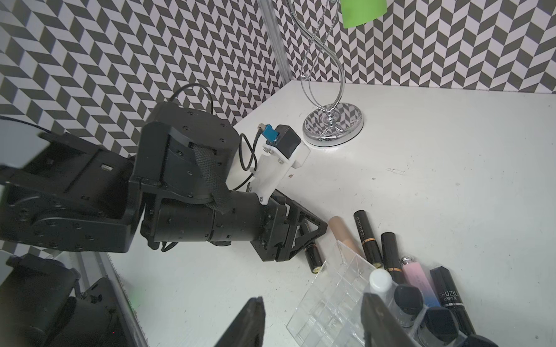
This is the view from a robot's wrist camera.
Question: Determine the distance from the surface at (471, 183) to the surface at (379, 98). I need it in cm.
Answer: Close to 31.4 centimetres.

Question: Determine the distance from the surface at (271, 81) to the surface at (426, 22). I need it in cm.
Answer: Close to 49.8 centimetres.

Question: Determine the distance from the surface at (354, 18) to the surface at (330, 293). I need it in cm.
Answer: Close to 43.2 centimetres.

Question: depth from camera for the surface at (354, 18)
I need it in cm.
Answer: Depth: 37.8 centimetres.

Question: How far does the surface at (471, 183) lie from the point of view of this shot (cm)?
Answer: Around 28.9 centimetres.

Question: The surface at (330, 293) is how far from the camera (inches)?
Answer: Somewhere near 10.1 inches.

